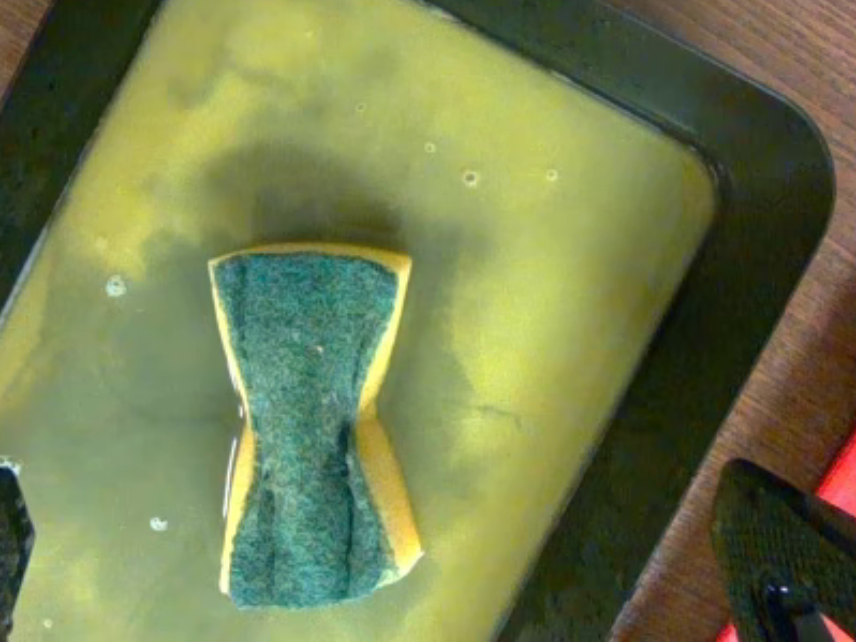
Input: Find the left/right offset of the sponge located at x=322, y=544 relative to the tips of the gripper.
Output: It comes to 1.3 centimetres left.
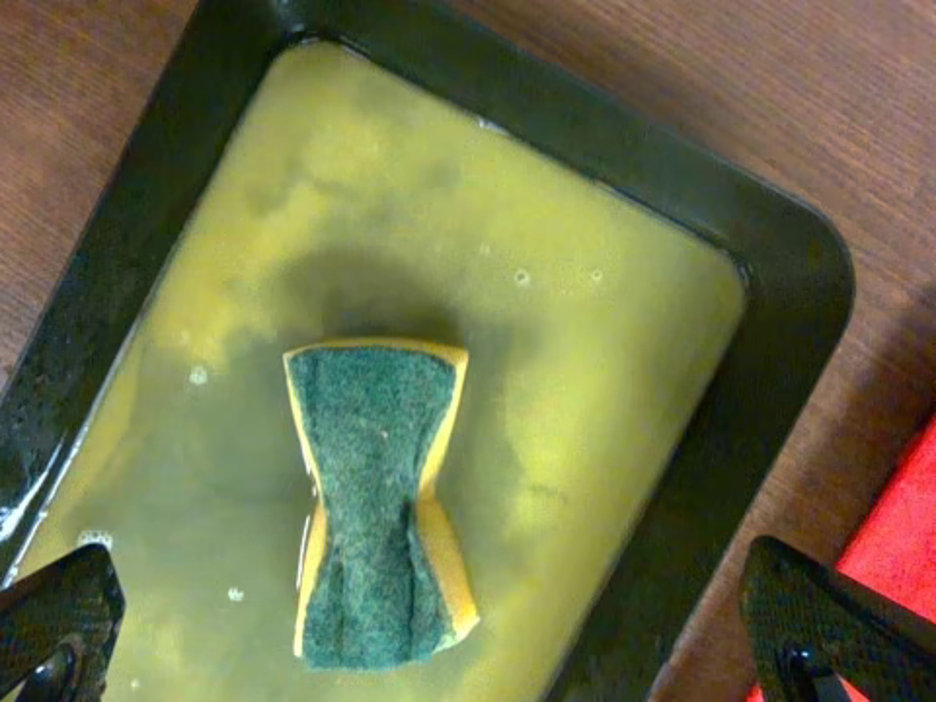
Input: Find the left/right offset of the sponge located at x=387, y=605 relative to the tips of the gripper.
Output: It comes to 1.3 centimetres left.
